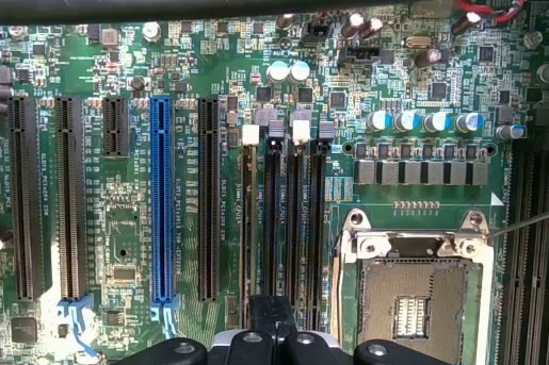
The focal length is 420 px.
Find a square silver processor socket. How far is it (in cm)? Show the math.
Position in the image: (415, 304)
Edges: (357, 288), (492, 291)
Span in pixels = √((492 - 357)² + (291 - 288)²) = 135 px
Physical span ≈ 6.5 cm
Distance = focal length · physical span / span in pixels = 420 · 6.5 / 135 = 20.2 cm
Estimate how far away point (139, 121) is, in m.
0.189
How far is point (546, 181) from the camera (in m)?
0.191
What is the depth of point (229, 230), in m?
0.194
